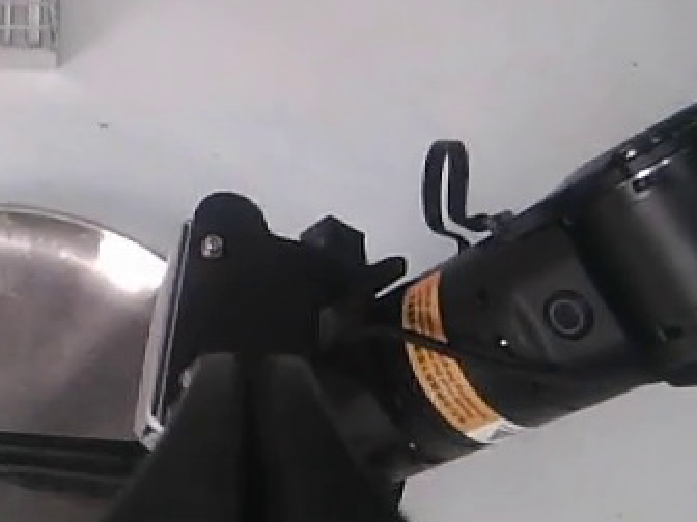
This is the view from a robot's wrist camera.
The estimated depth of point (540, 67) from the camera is 607 mm.
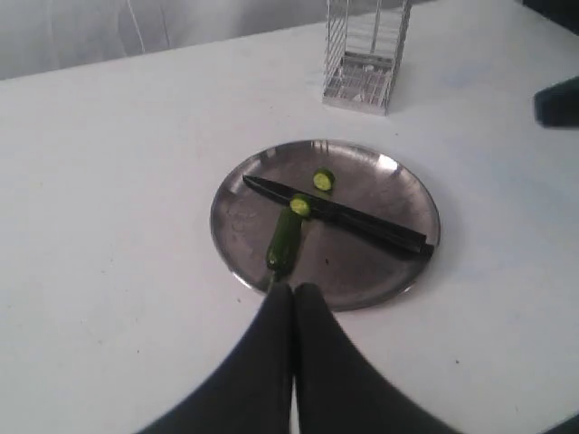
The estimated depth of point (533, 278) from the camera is 460 mm.
